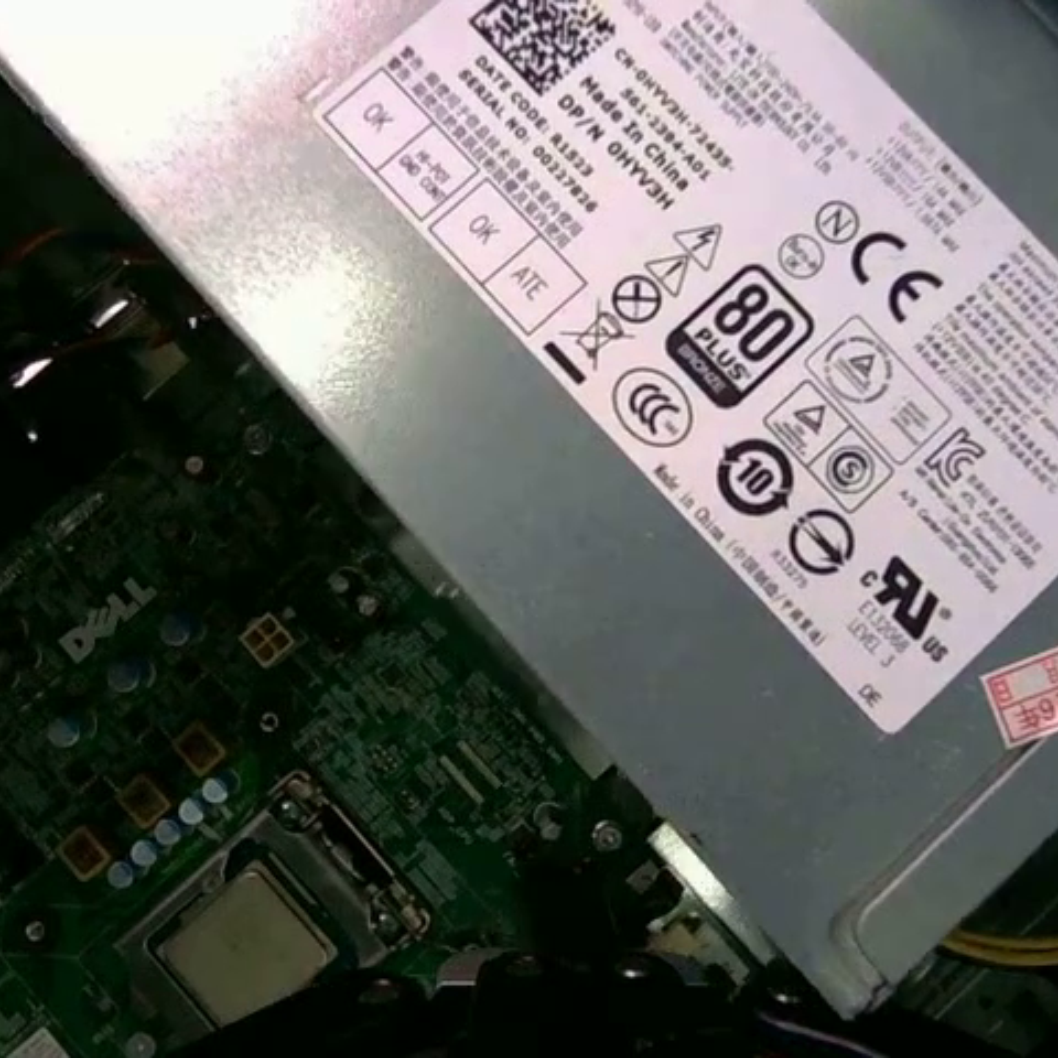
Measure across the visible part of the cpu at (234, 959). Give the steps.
Real span ≈ 3.3 cm
Opposite edges: (192, 997), (296, 906)
Span in the image = sqrt((296 - 192)^2 + (997 - 906)^2) = 138 px
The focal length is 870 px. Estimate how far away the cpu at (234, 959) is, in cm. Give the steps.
Distance from the camera = focal length * real span / span in the image = 870 * 3.3 / 138 = 20.8 cm
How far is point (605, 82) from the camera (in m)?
0.08
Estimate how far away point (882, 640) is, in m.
0.08
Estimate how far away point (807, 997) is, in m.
0.10
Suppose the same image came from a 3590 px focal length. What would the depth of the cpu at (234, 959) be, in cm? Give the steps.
Distance from the camera = focal length * real span / span in the image = 3590 * 3.3 / 138 = 85.8 cm
